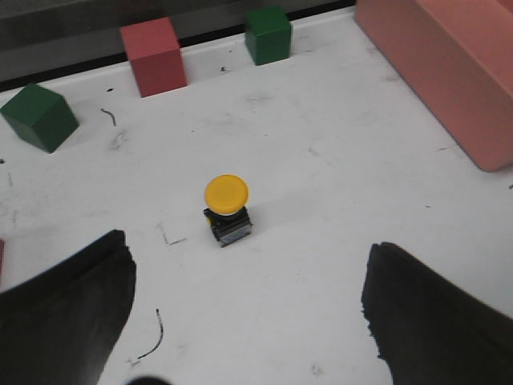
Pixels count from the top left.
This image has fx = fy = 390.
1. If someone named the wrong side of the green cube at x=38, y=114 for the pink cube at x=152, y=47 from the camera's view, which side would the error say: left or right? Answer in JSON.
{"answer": "left"}
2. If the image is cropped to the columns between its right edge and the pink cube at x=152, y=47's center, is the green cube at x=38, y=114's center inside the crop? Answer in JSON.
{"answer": "no"}
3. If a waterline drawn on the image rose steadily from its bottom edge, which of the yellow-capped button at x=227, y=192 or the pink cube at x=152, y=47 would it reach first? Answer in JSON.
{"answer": "the yellow-capped button"}
